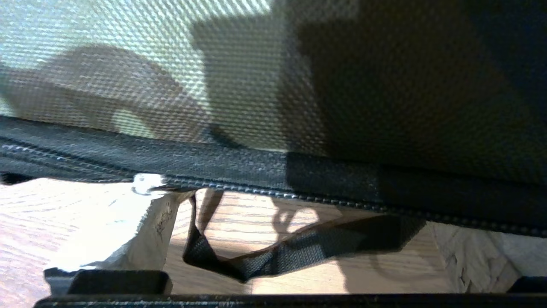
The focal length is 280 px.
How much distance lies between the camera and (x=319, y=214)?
0.793 feet

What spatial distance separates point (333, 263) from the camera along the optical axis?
252mm

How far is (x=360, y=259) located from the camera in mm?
246

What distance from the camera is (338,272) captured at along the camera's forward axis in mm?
252

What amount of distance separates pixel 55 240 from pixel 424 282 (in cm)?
37.2

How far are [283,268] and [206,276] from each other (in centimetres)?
8.2

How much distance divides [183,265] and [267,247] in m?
0.091

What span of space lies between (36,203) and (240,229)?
0.720 feet

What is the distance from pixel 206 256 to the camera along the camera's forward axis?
0.844 ft

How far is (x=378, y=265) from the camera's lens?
0.802ft

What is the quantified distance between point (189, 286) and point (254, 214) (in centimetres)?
11.2

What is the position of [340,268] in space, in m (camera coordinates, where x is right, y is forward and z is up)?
(0.059, 0.251, -0.103)

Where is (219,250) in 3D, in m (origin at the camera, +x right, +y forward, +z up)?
(-0.054, 0.261, -0.089)

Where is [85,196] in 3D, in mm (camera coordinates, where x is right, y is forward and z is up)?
(-190, 274, -40)

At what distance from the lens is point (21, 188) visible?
11.20 inches

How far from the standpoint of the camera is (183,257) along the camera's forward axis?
261 mm

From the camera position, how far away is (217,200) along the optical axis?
0.824 ft
